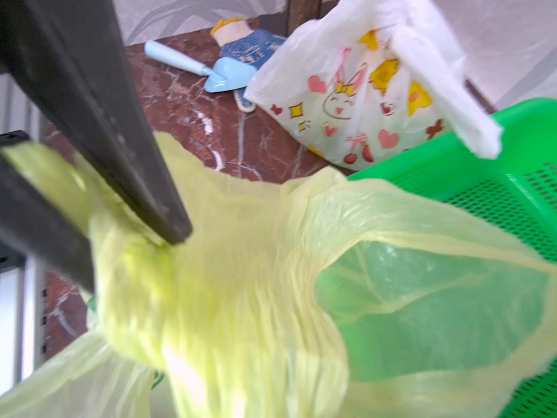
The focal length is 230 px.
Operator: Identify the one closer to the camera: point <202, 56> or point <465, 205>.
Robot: point <465, 205>
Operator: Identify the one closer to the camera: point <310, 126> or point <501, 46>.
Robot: point <310, 126>
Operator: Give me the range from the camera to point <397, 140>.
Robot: around 29.3 cm
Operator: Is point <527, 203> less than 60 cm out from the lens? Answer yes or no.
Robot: yes
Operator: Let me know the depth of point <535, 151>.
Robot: around 30.8 cm
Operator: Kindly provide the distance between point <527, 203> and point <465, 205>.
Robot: around 8.8 cm
